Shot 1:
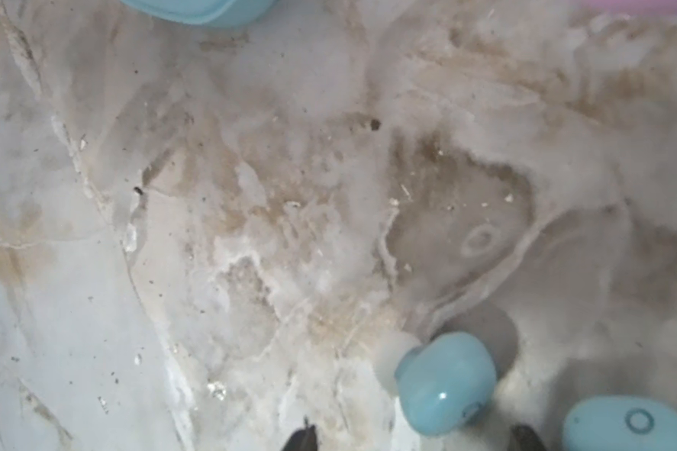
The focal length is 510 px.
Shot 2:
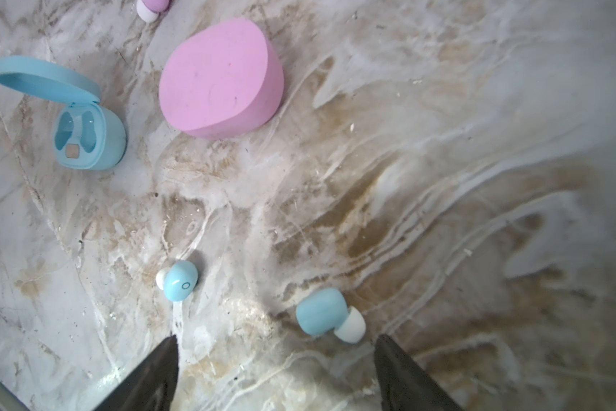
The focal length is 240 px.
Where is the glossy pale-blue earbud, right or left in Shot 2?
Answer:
left
